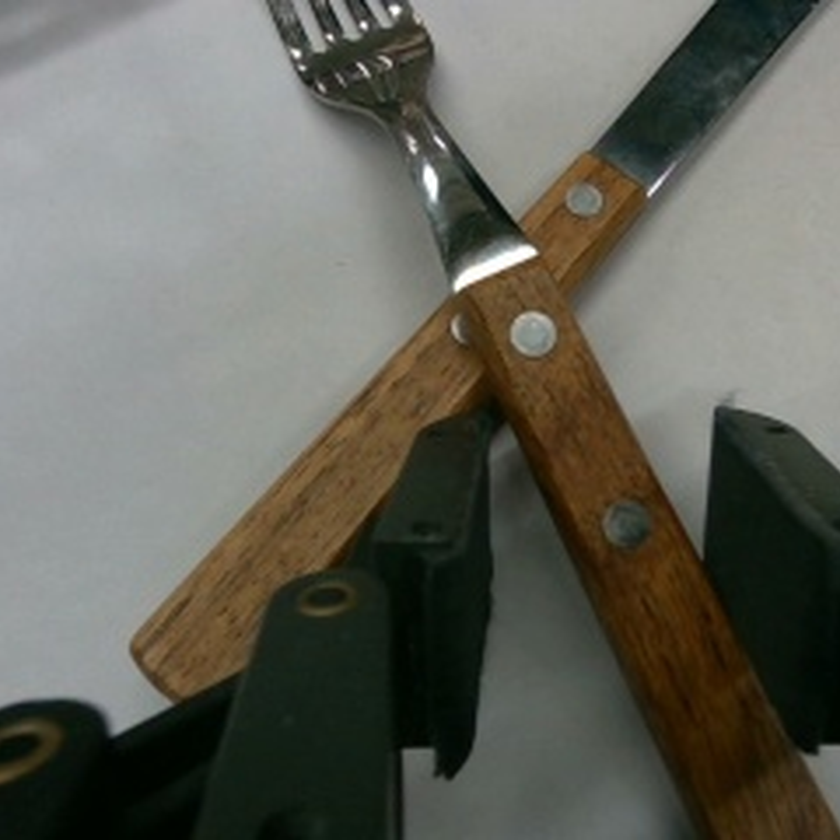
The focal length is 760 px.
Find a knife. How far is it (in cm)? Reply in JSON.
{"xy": [295, 533], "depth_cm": 9.9}
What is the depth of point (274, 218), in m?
0.127
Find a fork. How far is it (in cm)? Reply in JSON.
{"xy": [362, 54], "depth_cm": 13.3}
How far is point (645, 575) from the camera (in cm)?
8.4
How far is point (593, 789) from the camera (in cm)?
10.1
